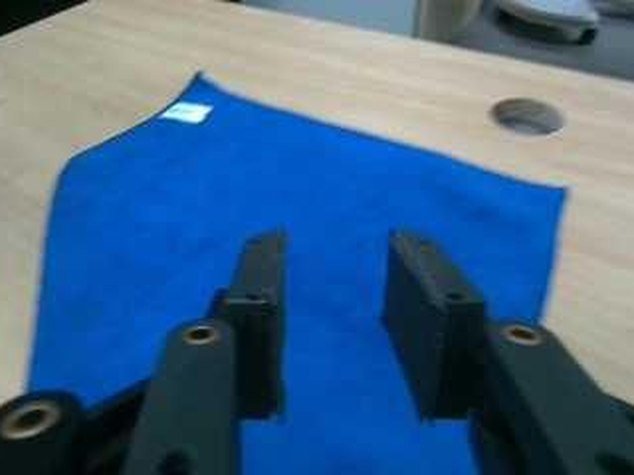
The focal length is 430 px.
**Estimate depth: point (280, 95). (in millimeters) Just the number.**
357

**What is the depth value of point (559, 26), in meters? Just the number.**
1.593

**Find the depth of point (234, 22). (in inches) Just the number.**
18.5

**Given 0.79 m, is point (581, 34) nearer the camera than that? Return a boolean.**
False

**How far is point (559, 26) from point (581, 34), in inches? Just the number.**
4.8

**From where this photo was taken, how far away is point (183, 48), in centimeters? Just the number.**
43.2

